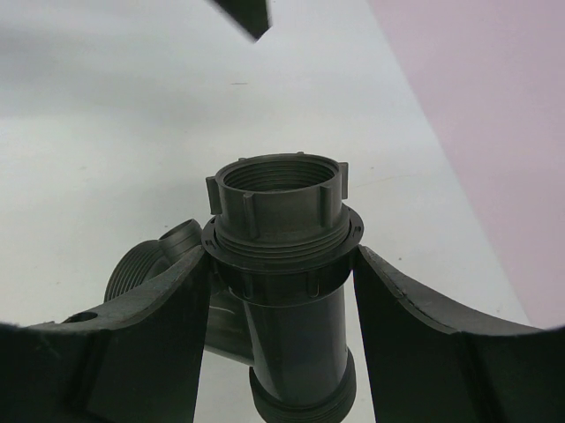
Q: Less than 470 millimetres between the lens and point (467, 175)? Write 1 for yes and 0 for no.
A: 0
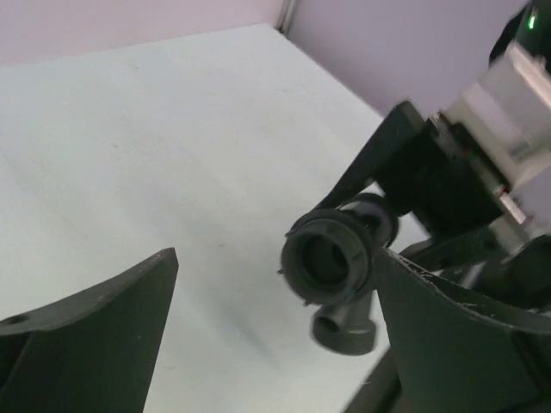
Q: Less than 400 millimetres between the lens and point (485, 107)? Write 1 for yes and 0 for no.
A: 1
